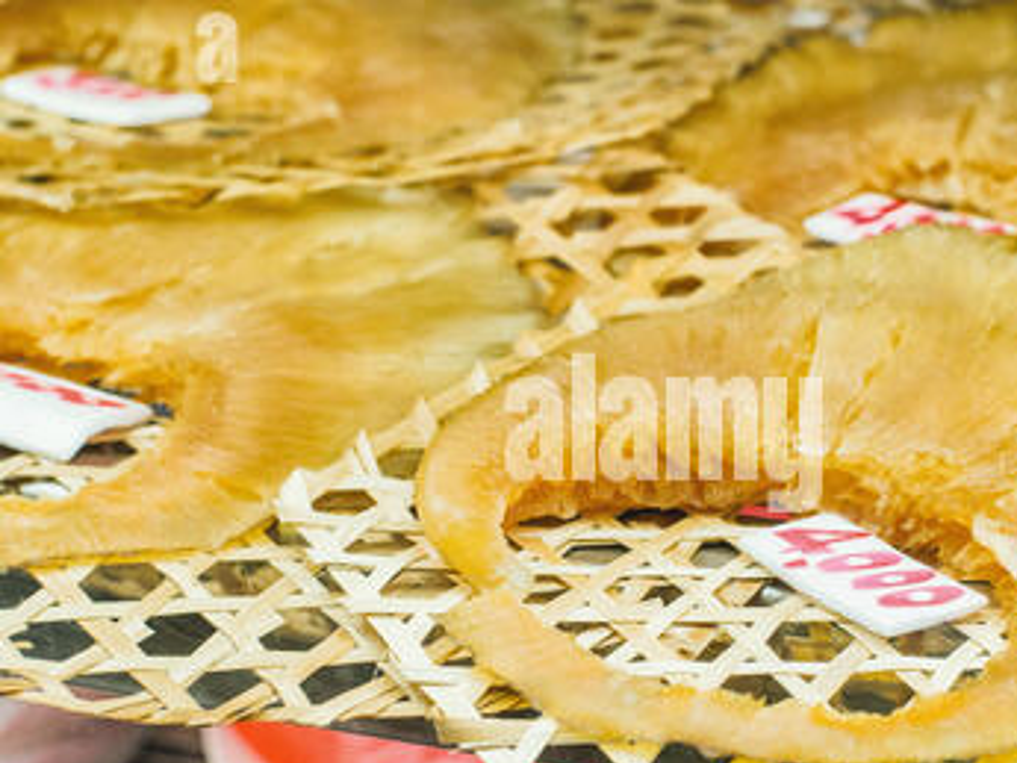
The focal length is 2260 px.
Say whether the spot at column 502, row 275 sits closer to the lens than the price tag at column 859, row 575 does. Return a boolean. False
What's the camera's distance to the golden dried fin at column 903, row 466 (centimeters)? 65.9 centimeters.
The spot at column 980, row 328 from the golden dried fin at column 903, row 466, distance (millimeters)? 62 millimeters.
